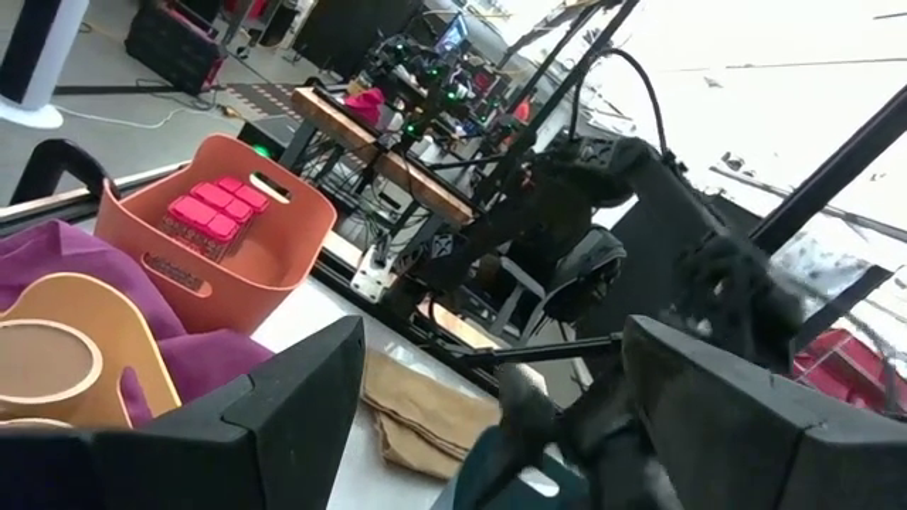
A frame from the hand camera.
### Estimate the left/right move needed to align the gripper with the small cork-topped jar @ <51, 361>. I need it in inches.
In the left-right direction, the small cork-topped jar @ <51, 361> is displaced from the claw by 9.0 inches left.

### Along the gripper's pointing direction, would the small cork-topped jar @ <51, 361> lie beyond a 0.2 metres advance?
Nope.

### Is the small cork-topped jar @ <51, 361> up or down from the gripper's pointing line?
For pointing at the small cork-topped jar @ <51, 361>, the required vertical shift in the end effector's frame is down.

